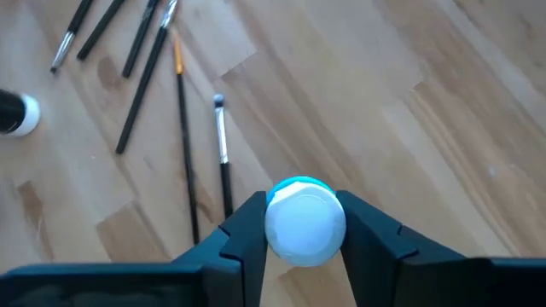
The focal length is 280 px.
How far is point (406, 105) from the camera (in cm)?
18.7
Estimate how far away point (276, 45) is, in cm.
20.5
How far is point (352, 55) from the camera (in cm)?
19.7
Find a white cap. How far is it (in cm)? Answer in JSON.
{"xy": [305, 226], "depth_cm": 8.8}
